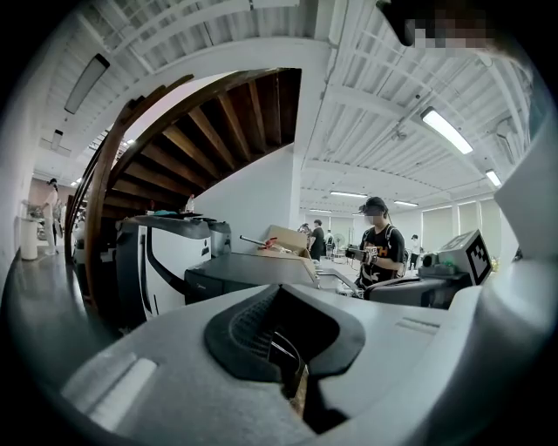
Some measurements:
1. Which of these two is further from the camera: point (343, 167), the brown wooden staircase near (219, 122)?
point (343, 167)
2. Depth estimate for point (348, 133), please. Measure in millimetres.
1727
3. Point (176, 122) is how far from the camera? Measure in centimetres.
86.2
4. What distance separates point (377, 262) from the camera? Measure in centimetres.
96.0
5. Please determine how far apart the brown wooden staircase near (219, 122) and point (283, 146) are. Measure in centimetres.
113.2
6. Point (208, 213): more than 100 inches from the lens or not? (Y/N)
N.
